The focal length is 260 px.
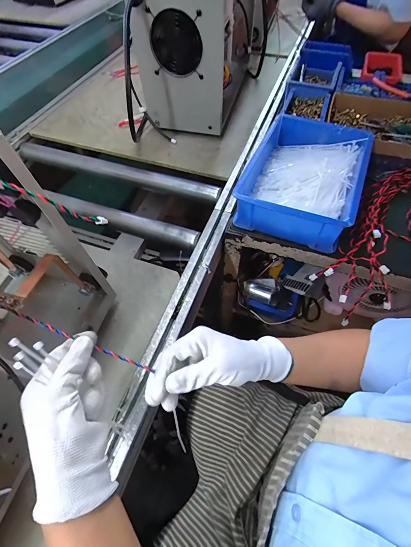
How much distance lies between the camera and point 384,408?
0.227 metres

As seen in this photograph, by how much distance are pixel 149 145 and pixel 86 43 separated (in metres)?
0.790

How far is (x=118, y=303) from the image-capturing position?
47.0 cm

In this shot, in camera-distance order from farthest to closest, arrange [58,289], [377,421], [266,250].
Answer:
[266,250]
[58,289]
[377,421]

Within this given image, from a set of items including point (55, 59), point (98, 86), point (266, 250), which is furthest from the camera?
point (55, 59)

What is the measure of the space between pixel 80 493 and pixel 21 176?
27.5cm

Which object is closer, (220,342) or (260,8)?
(220,342)

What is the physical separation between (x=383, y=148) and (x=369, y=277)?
0.308 metres

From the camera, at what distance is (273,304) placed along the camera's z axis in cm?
81.4

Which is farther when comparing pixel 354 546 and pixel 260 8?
pixel 260 8

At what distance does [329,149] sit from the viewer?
1.950ft

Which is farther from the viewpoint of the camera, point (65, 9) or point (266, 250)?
point (65, 9)

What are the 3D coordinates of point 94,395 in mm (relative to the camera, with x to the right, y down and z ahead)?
(-109, 120, 260)

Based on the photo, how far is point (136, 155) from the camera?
70.7 centimetres

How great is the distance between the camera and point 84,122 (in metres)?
0.792

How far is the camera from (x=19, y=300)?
0.316m

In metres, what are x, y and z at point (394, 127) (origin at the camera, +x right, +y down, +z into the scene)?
(0.463, -0.358, 0.648)

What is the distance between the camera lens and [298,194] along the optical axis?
1.714ft

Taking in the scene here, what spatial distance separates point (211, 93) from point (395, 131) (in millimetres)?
447

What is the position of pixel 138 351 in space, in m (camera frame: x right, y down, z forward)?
(-0.108, 0.125, 0.426)

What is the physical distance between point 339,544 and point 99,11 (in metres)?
1.754

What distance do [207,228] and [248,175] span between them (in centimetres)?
13.3

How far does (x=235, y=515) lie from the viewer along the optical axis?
425 millimetres
